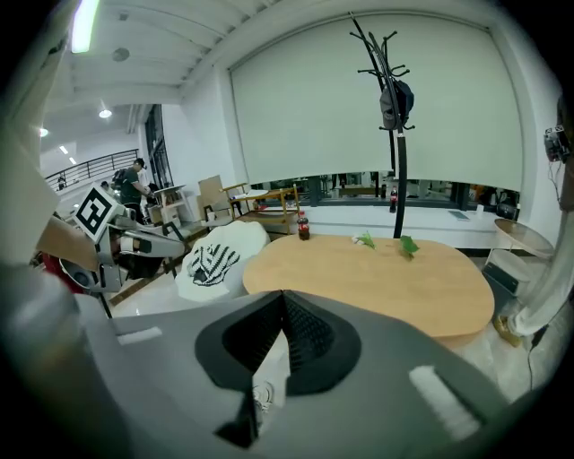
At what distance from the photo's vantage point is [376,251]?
51.6 cm

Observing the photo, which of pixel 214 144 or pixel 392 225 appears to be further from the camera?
pixel 214 144

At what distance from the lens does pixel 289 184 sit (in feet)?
7.220

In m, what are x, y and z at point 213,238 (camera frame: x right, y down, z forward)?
(-0.699, 0.139, 1.277)

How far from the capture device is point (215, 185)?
1963 millimetres

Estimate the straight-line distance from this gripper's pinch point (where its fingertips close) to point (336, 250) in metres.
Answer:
0.556

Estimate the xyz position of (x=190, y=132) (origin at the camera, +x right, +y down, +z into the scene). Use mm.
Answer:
(-1626, -1634, 1854)

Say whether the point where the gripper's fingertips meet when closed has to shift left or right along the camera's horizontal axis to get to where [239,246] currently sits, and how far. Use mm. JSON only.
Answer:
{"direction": "left", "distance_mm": 367}

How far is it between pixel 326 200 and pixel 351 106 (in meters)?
1.049

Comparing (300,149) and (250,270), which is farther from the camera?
(300,149)

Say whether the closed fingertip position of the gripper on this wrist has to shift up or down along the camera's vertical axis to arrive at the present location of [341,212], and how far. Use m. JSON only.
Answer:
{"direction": "up", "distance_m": 0.170}

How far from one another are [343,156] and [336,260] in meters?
1.104

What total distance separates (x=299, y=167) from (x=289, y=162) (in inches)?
5.30

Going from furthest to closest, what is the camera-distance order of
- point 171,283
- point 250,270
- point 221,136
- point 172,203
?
point 172,203 > point 221,136 > point 171,283 > point 250,270

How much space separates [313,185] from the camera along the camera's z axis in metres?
1.496

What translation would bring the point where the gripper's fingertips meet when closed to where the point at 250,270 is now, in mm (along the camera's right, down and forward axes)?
(-133, 151, 467)

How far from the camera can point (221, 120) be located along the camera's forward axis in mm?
1459

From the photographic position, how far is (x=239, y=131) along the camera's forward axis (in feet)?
5.346

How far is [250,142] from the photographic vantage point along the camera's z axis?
1623 millimetres

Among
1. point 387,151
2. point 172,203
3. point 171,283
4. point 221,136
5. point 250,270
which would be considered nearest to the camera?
point 250,270

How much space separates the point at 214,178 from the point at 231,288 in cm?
177.8

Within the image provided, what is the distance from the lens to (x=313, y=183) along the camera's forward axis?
1489 millimetres

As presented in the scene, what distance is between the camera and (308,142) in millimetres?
1282

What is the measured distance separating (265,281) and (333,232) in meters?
1.032

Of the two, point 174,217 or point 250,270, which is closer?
point 250,270

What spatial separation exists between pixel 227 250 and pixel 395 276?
1.061 meters

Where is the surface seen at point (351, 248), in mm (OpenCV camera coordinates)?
(317, 113, 580)
